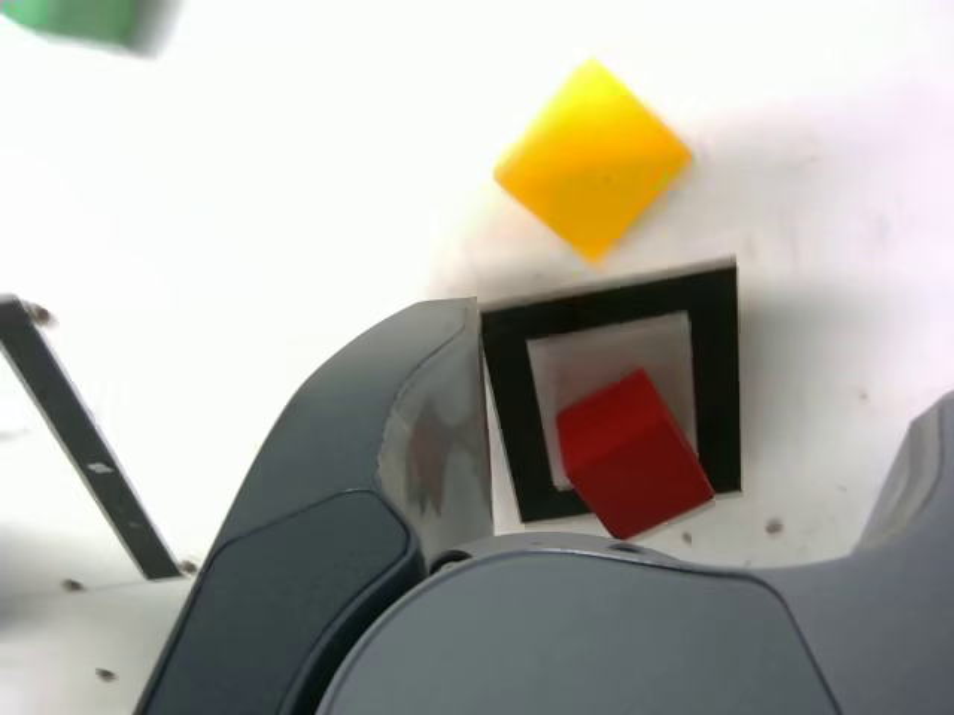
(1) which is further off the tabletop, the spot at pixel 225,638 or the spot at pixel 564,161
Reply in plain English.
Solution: The one that's higher is the spot at pixel 225,638.
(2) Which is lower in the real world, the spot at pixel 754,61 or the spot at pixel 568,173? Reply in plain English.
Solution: Of the spot at pixel 754,61 and the spot at pixel 568,173, the spot at pixel 754,61 is lower.
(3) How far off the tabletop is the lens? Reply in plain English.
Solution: The lens's height over the tabletop is 206 mm.
